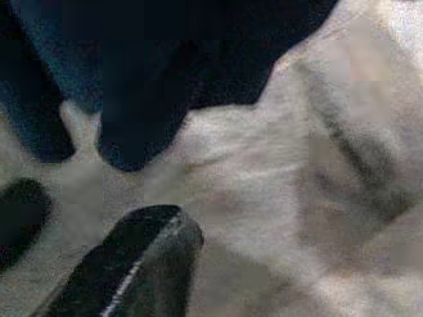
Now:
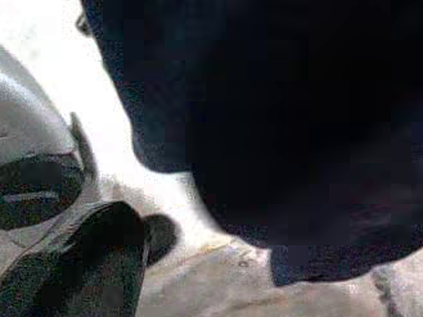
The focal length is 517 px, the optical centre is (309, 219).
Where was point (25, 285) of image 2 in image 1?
on the gripper
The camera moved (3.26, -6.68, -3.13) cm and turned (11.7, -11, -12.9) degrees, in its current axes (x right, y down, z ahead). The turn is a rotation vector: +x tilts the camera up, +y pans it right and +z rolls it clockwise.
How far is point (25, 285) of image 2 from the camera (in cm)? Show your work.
In image 1: it moves with the camera, so can't triangulate
Estimated depth ≈ 6.8 cm
